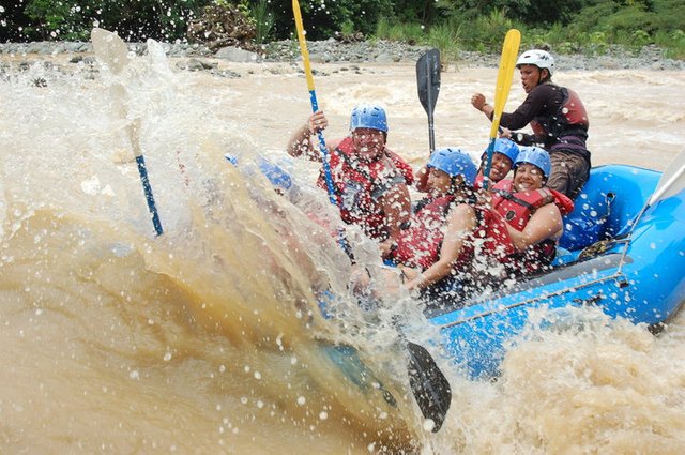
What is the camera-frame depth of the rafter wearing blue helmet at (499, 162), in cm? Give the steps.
Opposite edges: (508, 139), (490, 185)
Physical size parallel to the image plane ~ 30.9 cm
Size in pixels = sqrt((508 - 490)**2 + (185 - 139)**2) = 49 px
Focal length ~ 630 px
Depth = focal length * physical size / size in pixels = 630 * 30.9 / 49 = 397.3 cm
